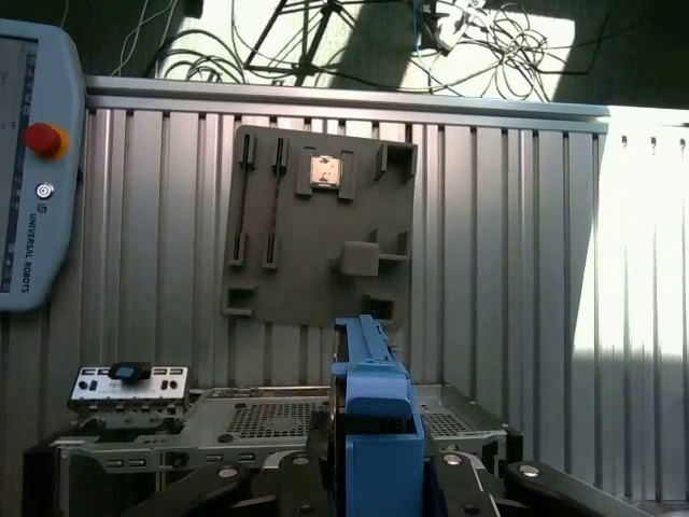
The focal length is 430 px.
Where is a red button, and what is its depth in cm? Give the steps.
Pixel: (41, 139)
Edge pixels: (34, 151), (51, 127)
Size in the image = sqrt((51 - 34)^2 + (151 - 127)^2) = 29 px
True size: about 2.8 cm
Depth = focal length * true size / size in the image = 430 * 2.8 / 29 = 41.5 cm
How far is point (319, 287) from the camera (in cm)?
47.9
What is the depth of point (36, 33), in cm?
43.3
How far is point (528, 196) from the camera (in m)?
0.519
